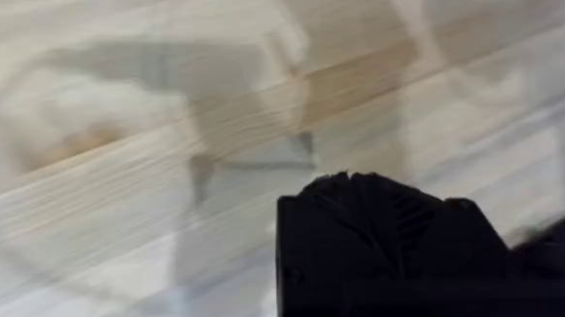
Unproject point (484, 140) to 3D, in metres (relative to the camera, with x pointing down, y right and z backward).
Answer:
(-0.020, 0.232, -0.419)

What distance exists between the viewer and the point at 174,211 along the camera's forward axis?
30.8cm

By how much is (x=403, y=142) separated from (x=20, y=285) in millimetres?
371

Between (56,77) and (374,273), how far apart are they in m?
0.26

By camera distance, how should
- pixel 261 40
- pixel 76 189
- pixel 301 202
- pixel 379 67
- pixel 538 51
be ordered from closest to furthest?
pixel 301 202
pixel 76 189
pixel 261 40
pixel 379 67
pixel 538 51

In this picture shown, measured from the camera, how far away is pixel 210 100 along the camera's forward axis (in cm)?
30.3

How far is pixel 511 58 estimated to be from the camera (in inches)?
16.38

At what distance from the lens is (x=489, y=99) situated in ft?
1.35

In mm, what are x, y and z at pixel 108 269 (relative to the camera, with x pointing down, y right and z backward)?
(95, -148, -297)

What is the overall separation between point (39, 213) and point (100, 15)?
16.1 cm

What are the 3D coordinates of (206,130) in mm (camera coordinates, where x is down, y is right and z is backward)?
(-25, -66, -306)

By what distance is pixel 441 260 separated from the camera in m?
0.14

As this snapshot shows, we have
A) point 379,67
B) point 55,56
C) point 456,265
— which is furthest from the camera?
point 379,67

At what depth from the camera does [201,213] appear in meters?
0.32

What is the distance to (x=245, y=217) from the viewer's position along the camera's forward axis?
0.33 metres

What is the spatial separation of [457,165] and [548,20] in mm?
206

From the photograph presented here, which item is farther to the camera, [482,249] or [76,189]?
[76,189]

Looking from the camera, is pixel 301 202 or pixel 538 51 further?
pixel 538 51

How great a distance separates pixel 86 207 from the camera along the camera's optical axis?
28.3 centimetres

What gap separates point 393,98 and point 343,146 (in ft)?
0.24

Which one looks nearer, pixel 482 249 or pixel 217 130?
pixel 482 249

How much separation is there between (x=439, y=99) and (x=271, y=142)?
0.637 ft

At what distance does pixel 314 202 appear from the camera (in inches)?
6.36
